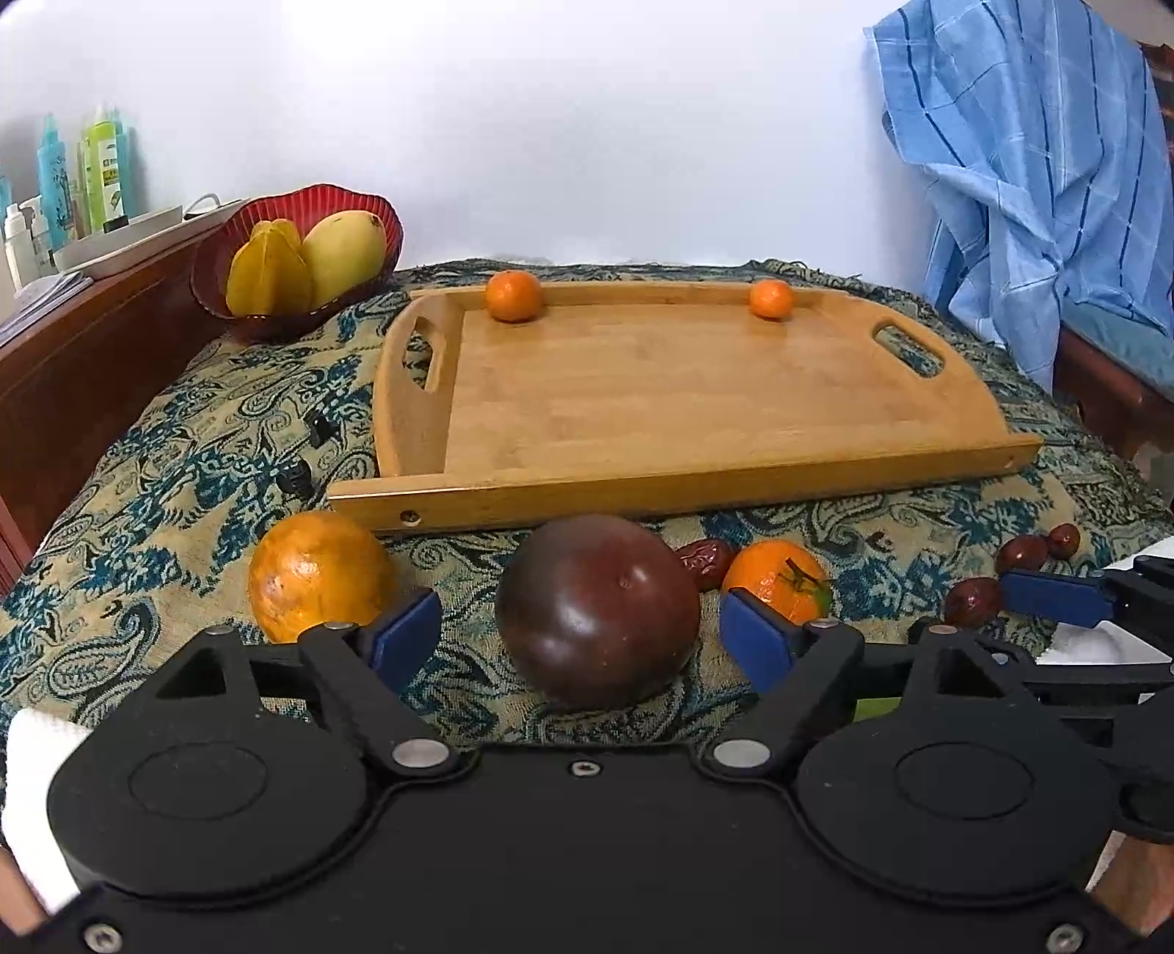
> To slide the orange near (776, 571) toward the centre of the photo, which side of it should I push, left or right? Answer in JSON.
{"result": "right"}
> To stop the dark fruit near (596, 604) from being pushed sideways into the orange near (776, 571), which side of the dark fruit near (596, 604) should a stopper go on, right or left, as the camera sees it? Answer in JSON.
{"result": "right"}
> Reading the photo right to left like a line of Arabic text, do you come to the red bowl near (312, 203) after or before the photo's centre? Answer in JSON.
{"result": "after"}
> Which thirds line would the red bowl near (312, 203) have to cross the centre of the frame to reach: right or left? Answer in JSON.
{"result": "right"}
